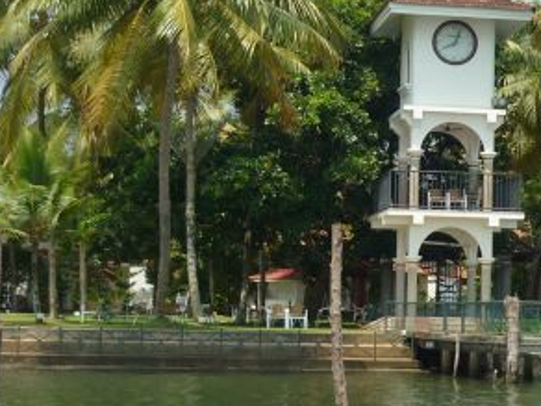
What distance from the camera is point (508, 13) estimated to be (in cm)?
3874

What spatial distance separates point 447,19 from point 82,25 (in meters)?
10.3

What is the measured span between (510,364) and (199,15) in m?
12.0

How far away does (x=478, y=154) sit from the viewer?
39517 millimetres

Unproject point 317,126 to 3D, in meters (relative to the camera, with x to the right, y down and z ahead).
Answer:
(1.37, -2.21, 39.85)

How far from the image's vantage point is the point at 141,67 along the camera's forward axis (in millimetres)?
36615

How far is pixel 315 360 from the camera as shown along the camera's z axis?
35976 mm

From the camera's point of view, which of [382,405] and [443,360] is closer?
[382,405]

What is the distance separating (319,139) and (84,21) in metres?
8.17

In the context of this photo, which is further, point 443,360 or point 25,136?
point 25,136

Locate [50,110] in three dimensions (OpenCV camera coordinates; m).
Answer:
(-7.80, -3.32, 49.67)

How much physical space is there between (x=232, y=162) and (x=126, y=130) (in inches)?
206

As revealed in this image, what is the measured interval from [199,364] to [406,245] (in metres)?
7.21

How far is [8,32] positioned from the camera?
128ft

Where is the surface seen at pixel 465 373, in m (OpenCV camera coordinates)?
(5.04, 4.40, 35.29)

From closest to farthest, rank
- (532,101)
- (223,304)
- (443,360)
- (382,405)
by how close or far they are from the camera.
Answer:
(382,405), (443,360), (532,101), (223,304)

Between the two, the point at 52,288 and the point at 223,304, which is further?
the point at 223,304

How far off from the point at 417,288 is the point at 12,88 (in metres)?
13.6

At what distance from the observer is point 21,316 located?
45674 millimetres

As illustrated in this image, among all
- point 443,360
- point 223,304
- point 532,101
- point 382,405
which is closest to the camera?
point 382,405

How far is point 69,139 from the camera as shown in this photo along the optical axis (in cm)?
4857

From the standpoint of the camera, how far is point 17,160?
4490cm

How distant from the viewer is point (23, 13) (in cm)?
3711
